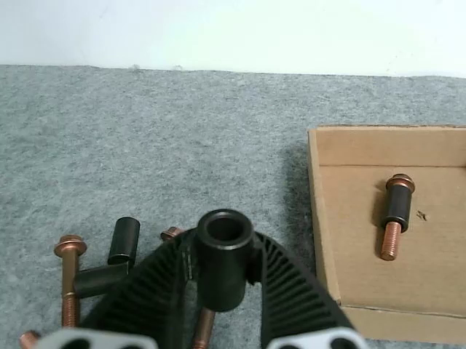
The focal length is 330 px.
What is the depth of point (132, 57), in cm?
46.3
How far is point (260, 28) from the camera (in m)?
0.407
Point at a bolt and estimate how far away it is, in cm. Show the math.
Location: (71, 246)
Endpoints: (62, 325), (71, 234)
Apparent size = sqrt((71 - 62)^2 + (325 - 234)^2) = 91 px
Actual size ≈ 6.1 cm
Distance = focal length * actual size / apparent size = 330 * 6.1 / 91 = 22.1 cm
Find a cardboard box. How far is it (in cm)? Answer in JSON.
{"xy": [408, 298], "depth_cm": 20.1}
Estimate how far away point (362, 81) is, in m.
0.407
